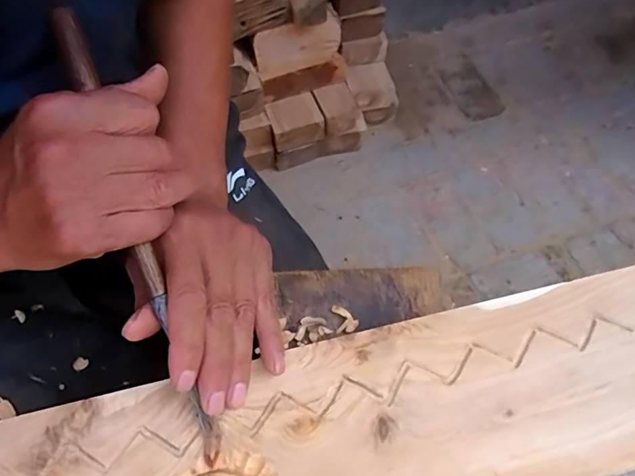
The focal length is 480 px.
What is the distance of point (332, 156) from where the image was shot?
1.140 meters

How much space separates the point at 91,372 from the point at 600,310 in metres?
0.379

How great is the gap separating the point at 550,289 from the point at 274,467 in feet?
0.724

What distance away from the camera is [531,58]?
4.431 ft

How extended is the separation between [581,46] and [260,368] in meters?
1.432

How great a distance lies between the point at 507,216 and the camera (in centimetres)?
108.8

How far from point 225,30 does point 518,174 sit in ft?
3.012

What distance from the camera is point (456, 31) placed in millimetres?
1436

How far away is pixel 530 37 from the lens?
4.547ft

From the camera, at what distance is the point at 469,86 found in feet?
4.231

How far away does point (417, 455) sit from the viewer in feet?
0.922

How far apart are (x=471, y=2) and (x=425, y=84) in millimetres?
391

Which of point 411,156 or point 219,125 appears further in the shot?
point 411,156

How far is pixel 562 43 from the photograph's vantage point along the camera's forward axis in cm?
137.5

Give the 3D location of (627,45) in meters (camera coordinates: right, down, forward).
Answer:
(0.815, -0.510, 1.311)

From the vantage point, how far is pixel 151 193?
0.252 meters

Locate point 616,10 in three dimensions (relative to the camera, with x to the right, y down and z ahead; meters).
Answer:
(0.825, -0.631, 1.374)

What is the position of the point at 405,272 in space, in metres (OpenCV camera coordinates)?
(0.071, 0.029, 0.395)

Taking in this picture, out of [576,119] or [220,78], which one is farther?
[576,119]

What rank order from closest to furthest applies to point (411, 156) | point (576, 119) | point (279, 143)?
point (279, 143), point (411, 156), point (576, 119)

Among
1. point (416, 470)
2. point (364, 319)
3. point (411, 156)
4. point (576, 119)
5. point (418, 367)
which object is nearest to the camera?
point (416, 470)

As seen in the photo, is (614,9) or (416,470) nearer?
(416,470)

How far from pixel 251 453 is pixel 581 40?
1.482m
